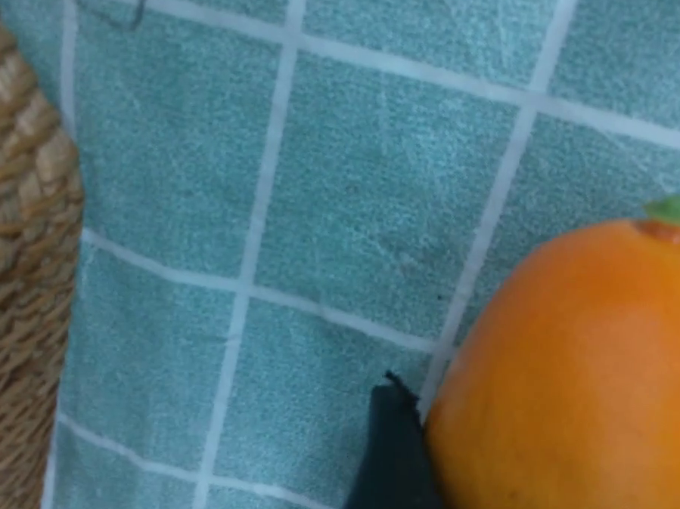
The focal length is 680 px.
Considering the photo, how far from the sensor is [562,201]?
4.48 inches

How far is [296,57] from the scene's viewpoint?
0.115 metres

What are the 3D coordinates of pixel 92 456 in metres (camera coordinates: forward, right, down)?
(0.156, -0.057, 0.047)

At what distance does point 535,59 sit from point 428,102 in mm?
17

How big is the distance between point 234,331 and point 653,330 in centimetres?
8.1

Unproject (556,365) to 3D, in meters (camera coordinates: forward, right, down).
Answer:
(0.085, 0.027, 0.014)

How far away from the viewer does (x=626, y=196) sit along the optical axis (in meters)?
0.111

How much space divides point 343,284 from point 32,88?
0.066m

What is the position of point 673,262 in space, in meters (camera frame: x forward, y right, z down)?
(0.085, 0.040, 0.001)

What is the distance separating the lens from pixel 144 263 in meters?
0.136

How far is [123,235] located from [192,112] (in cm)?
3.0

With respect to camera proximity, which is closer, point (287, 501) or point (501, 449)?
point (501, 449)

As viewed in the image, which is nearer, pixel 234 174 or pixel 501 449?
pixel 501 449

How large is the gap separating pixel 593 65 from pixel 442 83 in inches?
0.89

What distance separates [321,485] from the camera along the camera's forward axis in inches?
5.71

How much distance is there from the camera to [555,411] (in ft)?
0.275

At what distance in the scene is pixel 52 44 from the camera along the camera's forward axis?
0.402ft

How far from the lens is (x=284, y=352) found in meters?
0.136

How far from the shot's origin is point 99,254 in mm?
137

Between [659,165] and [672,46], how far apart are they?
1.8 cm
